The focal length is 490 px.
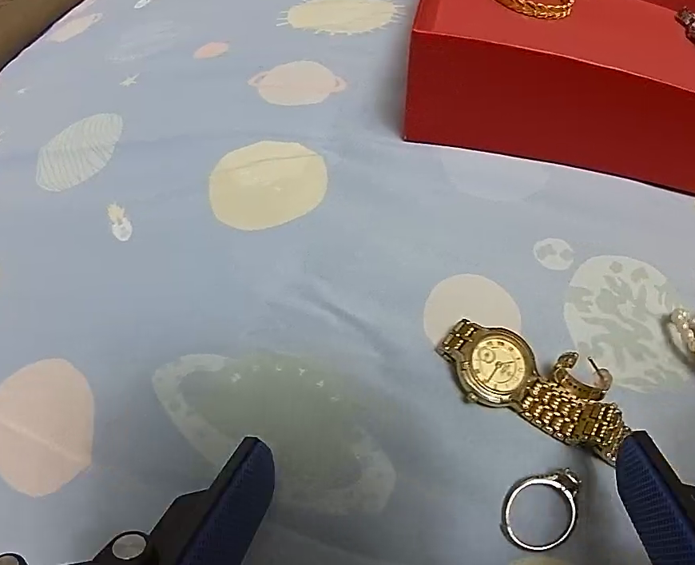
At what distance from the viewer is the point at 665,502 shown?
73 millimetres

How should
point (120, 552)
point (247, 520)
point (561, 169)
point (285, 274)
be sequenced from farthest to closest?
point (561, 169) > point (285, 274) > point (247, 520) > point (120, 552)

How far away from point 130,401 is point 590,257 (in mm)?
156

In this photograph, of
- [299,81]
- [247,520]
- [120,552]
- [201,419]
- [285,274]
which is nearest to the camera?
[120,552]

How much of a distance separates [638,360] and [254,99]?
0.609 ft

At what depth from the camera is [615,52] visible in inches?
9.44

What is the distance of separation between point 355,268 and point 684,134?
5.25 inches

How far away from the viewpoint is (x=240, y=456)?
10.7 cm

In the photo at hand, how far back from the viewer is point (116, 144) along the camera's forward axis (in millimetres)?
199

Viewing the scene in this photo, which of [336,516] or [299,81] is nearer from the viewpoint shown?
[336,516]

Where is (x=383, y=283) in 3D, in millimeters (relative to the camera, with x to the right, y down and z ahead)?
(11, 0, 152)

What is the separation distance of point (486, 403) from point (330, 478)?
0.046 m

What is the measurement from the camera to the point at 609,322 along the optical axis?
141 millimetres

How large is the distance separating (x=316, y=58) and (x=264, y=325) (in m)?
0.146

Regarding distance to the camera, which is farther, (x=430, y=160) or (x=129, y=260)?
(x=430, y=160)

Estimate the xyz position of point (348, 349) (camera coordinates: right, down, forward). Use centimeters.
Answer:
(0.0, 1.9, 14.1)

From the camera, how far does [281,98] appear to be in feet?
0.683

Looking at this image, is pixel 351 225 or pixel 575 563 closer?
pixel 575 563

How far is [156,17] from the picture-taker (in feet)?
0.885

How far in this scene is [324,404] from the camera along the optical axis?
0.132 meters

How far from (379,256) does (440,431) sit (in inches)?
2.35

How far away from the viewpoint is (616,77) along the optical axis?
14.0 cm

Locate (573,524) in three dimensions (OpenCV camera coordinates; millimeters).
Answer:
(57, 63, 107)
